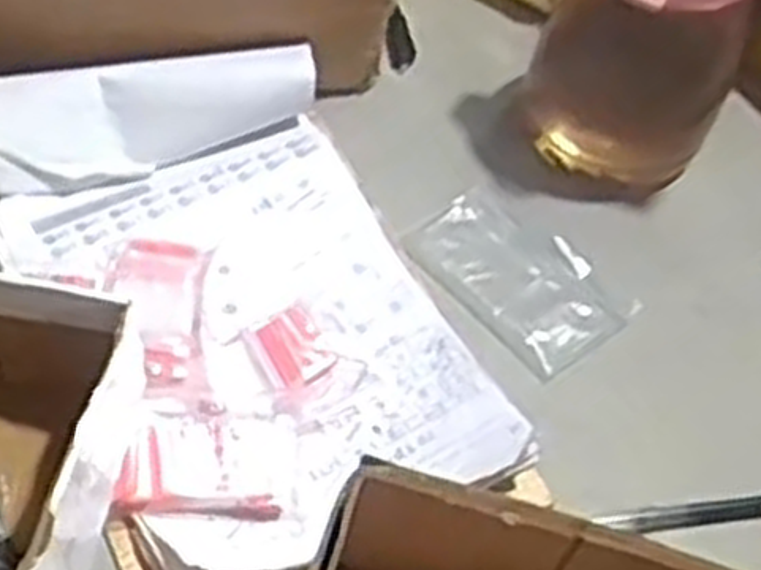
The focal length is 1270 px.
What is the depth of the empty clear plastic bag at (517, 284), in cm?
75.8
